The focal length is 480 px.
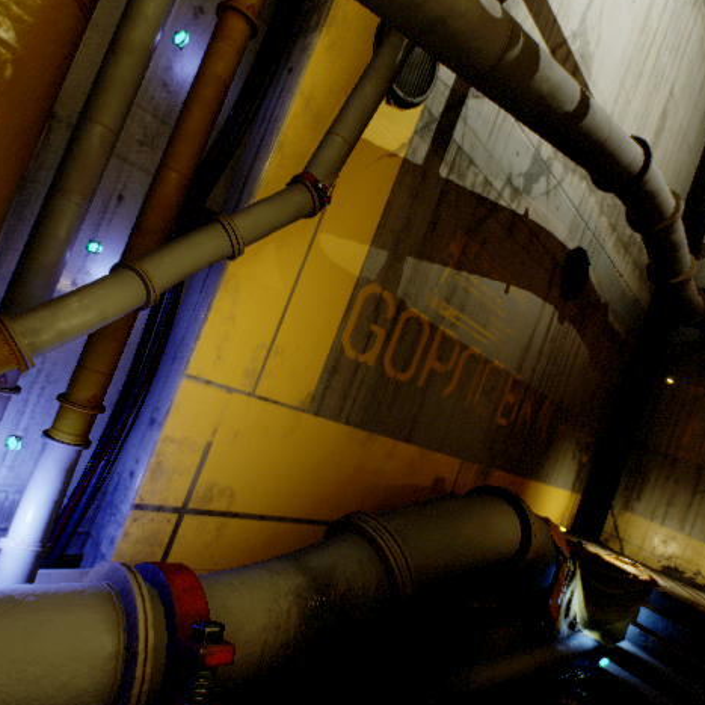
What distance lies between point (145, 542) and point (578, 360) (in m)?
7.58

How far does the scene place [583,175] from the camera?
289 inches

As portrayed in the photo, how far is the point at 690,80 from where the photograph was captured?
9.45 m

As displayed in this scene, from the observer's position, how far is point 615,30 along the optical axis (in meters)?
7.08

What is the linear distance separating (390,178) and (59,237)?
297cm

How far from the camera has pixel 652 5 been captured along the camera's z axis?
25.3 feet

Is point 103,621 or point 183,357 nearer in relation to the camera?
point 103,621

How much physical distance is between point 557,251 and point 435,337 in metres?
2.92

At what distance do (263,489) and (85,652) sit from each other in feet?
7.11

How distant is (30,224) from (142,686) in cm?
287

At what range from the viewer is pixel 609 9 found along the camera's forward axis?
6.84 meters

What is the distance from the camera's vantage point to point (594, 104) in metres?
4.60

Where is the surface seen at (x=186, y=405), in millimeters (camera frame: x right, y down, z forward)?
(-1302, 411, 3704)

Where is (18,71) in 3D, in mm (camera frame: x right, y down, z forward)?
(-1725, -1449, 2410)

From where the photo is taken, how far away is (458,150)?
5282 mm

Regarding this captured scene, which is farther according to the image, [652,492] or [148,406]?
[652,492]

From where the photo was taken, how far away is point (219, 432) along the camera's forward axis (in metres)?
3.96

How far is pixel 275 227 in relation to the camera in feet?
11.4

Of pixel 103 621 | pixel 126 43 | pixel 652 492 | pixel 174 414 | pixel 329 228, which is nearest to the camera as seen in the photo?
pixel 103 621

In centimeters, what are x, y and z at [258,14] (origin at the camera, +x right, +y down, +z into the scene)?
(-70, -250, 354)

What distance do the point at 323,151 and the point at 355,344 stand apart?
188cm

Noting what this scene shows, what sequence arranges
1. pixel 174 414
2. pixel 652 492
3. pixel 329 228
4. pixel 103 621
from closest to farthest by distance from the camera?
pixel 103 621 → pixel 174 414 → pixel 329 228 → pixel 652 492

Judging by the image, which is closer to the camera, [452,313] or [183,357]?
[183,357]
